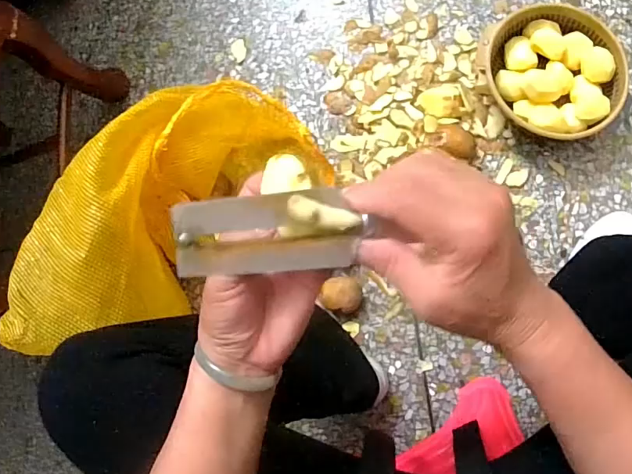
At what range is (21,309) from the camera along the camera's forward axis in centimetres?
47.8

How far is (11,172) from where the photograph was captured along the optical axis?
0.872 meters

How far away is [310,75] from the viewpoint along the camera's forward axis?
2.428ft

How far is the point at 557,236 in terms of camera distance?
62.6 cm

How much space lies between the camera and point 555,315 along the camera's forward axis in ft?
0.801

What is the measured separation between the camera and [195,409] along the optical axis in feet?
0.969

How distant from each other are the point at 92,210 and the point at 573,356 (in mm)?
498

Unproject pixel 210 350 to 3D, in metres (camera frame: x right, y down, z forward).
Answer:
(-0.068, 0.070, 0.290)

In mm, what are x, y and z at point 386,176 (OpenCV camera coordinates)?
(36, -32, 245)

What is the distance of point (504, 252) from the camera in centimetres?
22.1

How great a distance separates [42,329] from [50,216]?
0.135m

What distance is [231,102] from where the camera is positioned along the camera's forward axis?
64.2cm

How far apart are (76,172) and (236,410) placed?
394mm

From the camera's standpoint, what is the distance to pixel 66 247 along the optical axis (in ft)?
1.651

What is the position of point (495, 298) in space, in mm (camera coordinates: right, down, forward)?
(88, 32, 226)
